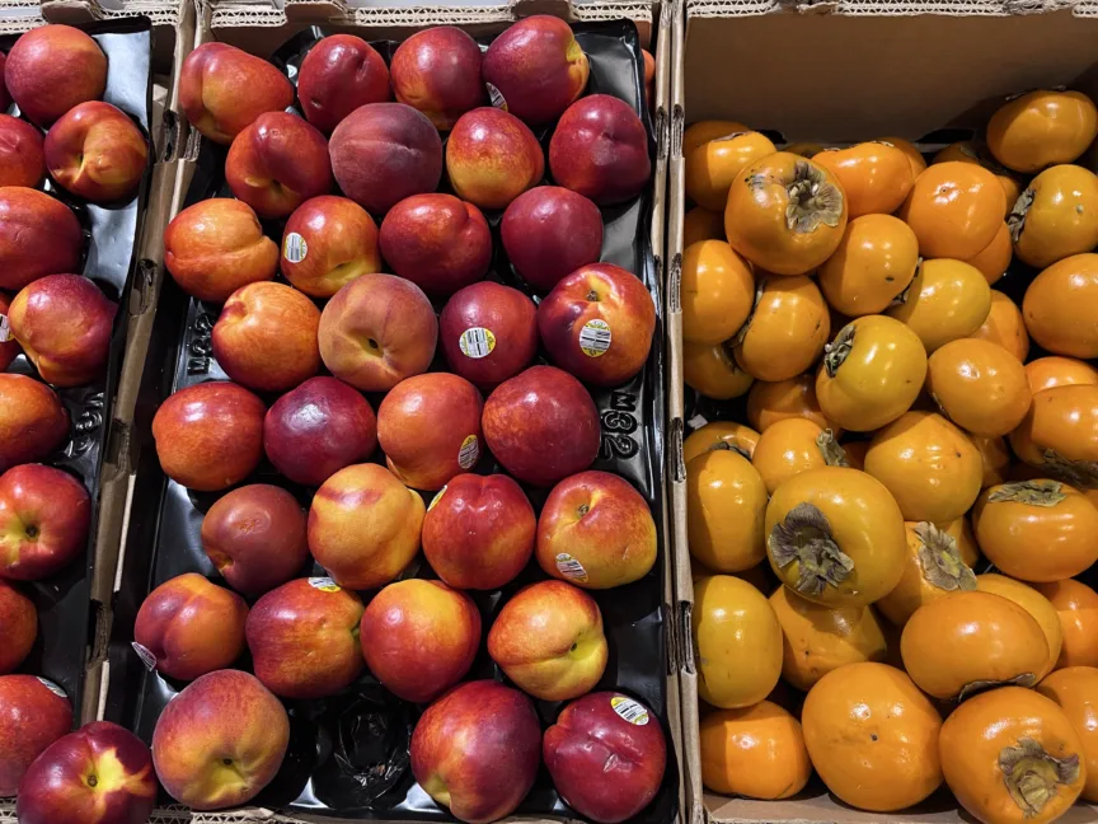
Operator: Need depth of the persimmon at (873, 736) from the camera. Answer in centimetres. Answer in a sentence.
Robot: The camera sees the persimmon at (873, 736) at a depth of 41.3 cm.
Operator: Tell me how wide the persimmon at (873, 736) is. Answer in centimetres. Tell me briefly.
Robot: The persimmon at (873, 736) is approximately 7.6 cm in width.
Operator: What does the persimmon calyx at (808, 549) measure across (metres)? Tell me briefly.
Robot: Width-wise, the persimmon calyx at (808, 549) comes in at 0.044 m.
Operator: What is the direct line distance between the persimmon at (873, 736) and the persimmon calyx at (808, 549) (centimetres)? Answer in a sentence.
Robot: The direct distance between the persimmon at (873, 736) and the persimmon calyx at (808, 549) works out to 9.3 cm.
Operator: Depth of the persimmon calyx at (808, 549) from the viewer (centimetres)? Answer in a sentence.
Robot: The camera is separated from the persimmon calyx at (808, 549) by 43.7 cm.
